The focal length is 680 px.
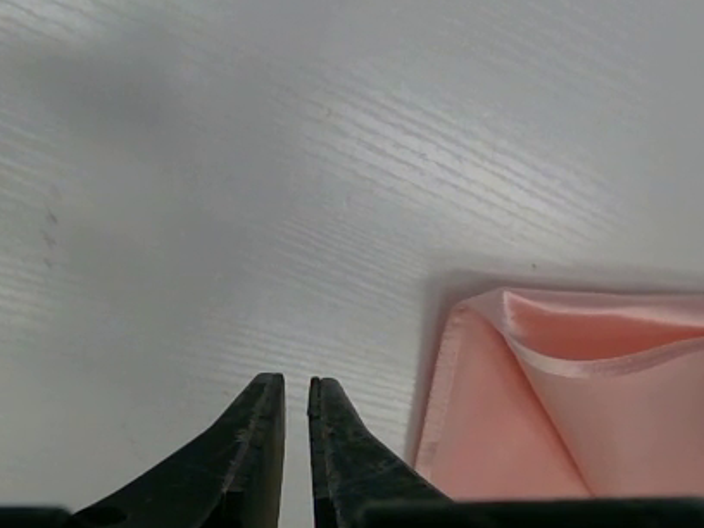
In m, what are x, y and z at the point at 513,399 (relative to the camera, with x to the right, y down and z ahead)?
(0.069, 0.058, 0.289)

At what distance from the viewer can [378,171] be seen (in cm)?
24.5

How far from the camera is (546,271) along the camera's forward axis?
279 mm

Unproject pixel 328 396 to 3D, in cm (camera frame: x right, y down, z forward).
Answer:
(-0.5, 2.5, 12.7)

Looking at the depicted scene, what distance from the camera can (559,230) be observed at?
0.904ft

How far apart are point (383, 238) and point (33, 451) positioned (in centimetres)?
14.8

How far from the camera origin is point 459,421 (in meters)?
0.284

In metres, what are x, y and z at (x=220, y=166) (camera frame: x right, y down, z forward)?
(-0.044, -0.032, 0.227)

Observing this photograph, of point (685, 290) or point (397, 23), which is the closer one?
point (397, 23)

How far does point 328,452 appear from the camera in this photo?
95 mm

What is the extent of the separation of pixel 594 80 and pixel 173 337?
0.183m

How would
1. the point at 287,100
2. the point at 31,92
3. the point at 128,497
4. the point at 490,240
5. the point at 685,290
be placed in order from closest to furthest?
1. the point at 128,497
2. the point at 31,92
3. the point at 287,100
4. the point at 490,240
5. the point at 685,290

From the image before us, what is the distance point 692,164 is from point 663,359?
8.7 centimetres

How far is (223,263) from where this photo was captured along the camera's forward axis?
9.29 inches

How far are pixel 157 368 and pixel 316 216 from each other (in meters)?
0.079

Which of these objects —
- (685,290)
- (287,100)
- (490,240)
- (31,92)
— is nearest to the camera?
(31,92)

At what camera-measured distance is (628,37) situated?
0.262 m

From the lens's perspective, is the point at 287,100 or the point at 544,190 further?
the point at 544,190

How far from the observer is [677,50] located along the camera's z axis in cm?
27.1

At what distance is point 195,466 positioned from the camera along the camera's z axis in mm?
89

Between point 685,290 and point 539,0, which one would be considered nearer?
point 539,0

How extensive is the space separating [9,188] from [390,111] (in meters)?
0.129

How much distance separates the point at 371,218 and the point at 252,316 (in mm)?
56
